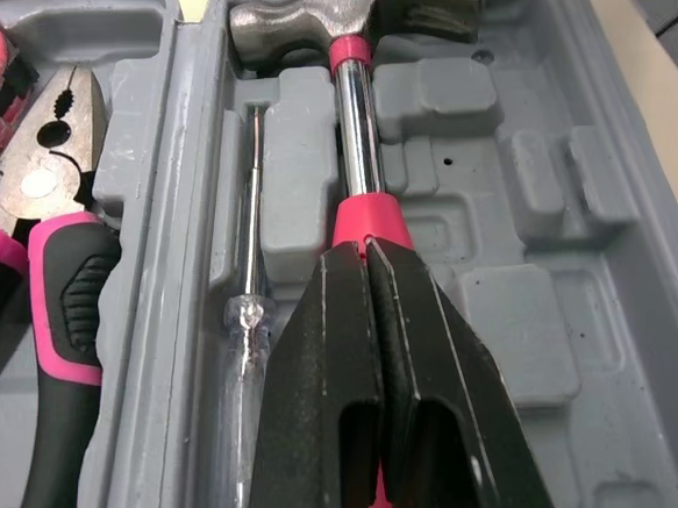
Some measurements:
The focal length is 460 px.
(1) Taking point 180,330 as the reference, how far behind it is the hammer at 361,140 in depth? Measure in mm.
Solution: 22 millimeters more distance.
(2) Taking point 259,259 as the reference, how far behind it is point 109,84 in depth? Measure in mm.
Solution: 32 millimeters more distance.
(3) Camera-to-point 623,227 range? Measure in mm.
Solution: Estimated at 108 millimeters.
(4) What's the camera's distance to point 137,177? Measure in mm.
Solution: That's 117 millimeters.
